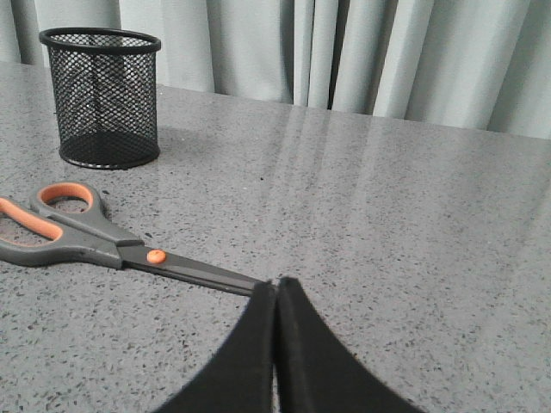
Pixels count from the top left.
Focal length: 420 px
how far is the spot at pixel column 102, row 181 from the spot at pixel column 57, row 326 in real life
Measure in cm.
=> Approx. 15.1 cm.
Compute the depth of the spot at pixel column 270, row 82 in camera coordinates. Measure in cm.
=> Approx. 62.9 cm.
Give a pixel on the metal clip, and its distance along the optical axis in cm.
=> The camera can't see the metal clip from here.
